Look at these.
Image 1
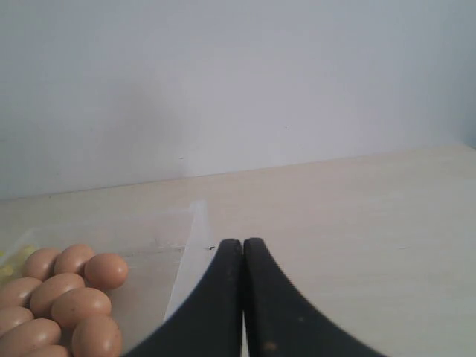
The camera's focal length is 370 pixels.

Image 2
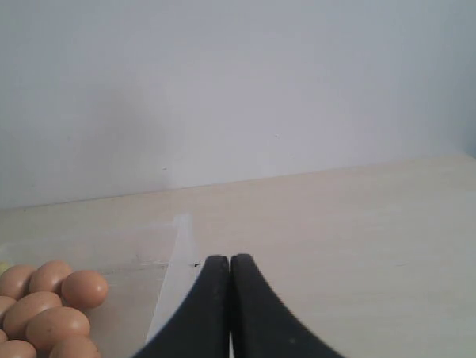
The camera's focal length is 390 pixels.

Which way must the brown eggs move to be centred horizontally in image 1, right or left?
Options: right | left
right

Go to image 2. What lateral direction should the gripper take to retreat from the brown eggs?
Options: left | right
right

